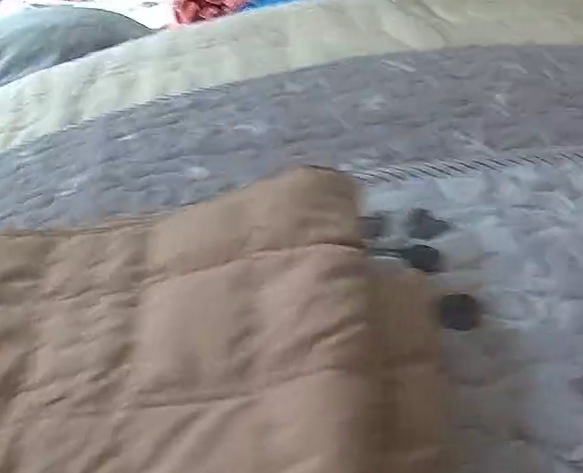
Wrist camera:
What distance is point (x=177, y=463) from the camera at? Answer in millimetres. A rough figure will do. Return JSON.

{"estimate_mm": 167}

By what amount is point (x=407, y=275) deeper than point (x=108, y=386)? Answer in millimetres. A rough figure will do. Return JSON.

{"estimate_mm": 36}

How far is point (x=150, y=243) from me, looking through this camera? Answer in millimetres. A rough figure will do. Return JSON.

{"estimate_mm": 252}

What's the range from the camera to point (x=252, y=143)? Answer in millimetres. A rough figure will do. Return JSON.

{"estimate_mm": 337}

